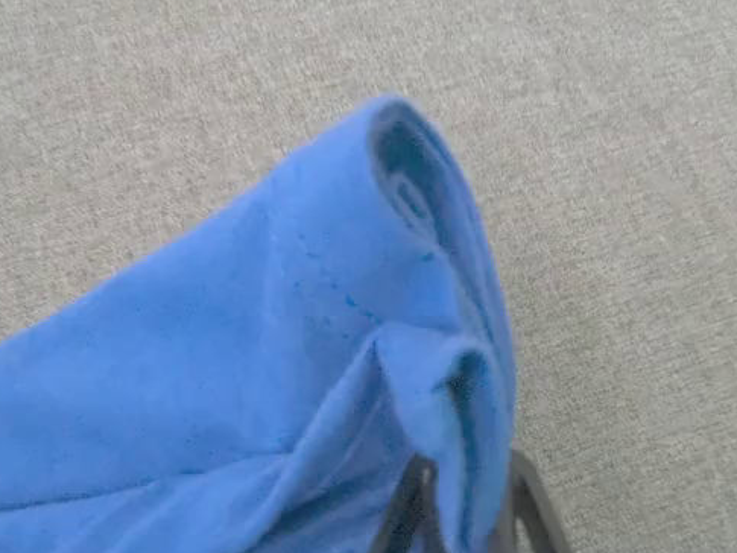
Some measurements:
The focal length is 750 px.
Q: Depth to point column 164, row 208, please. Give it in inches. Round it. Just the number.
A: 8
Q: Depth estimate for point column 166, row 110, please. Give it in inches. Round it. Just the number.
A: 8
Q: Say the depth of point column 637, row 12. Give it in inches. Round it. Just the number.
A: 9
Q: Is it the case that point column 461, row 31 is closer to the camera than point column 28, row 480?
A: Nope
